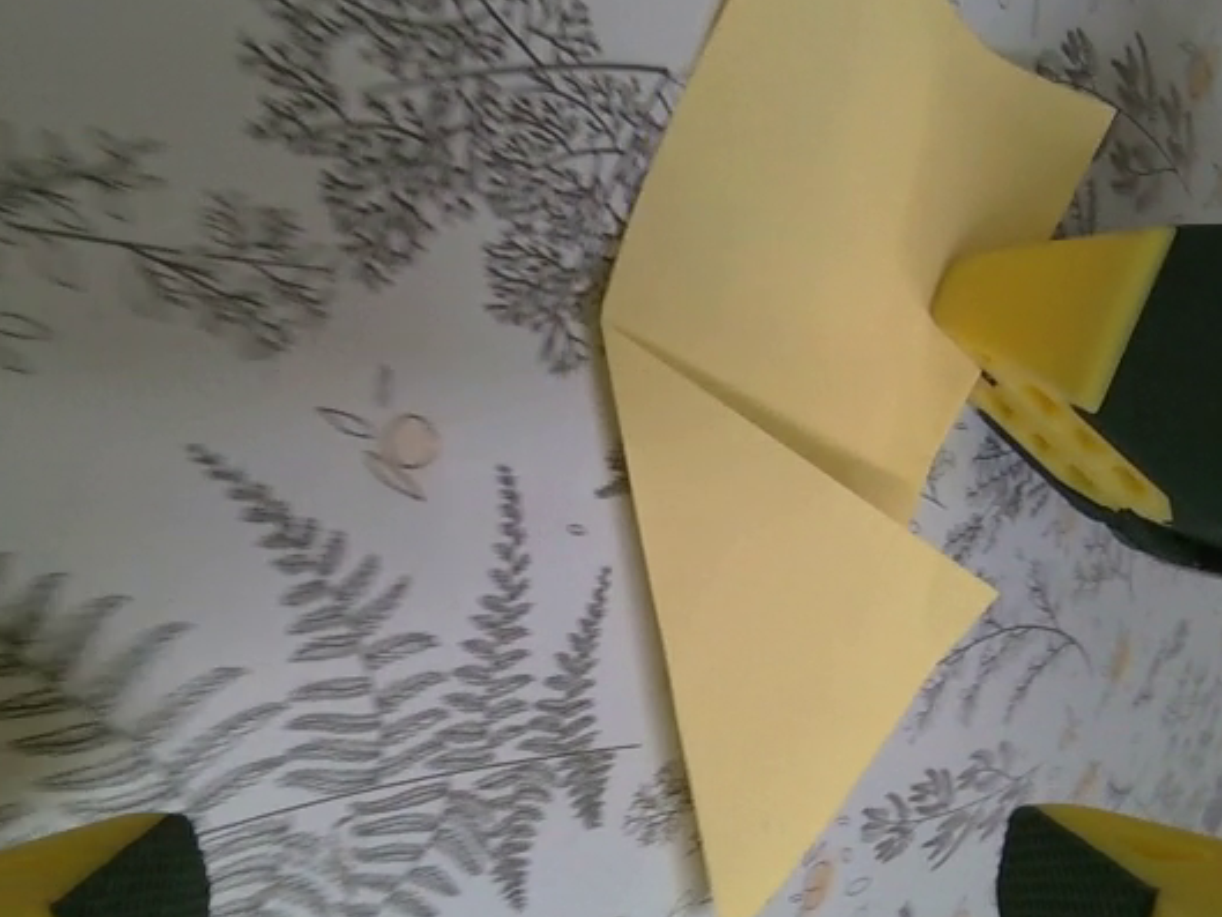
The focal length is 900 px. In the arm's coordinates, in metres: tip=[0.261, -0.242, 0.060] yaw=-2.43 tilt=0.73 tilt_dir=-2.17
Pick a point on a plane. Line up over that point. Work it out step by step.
Plane: at (807, 426)
Where the gripper would land: (384, 696)
Error right in the picture ≈ 0.089 m
Error up in the picture ≈ 0.028 m
Picture right, in the arm's axes = (cos(yaw), sin(yaw)) = (cos(-2.43), sin(-2.43)) = (-0.757, -0.653)
Picture up, in the arm's axes = (-sin(yaw), cos(yaw)) = (0.653, -0.757)
Move = error right · picture right + error up · picture up = 0.089 · (-0.757, -0.653) + 0.028 · (0.653, -0.757) = (-0.049, -0.079) m
New position = tip + move = (0.261, -0.242) + (-0.049, -0.079) = (0.212, -0.321) m
Distance to move = √((-0.049)² + (-0.079)²) = 0.093 m
Already lined up (within 0.02 m)? 0.093 ≥ 0.02, so no
